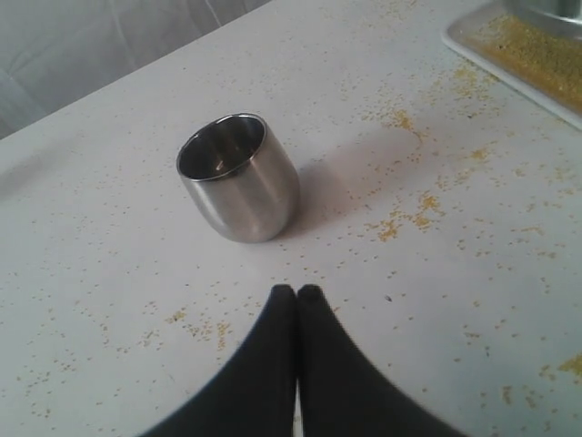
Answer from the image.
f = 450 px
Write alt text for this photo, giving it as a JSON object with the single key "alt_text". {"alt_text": "A shiny metal cup on a white surface scattered with orange grains, with a dark gripper in the foreground and part of a tray at the upper right."}
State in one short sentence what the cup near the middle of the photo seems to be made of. The cup seems to be made of shiny metal, probably stainless steel.
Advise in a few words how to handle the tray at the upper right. Keep it level to avoid spills.
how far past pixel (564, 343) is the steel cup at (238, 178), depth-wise 0.066m
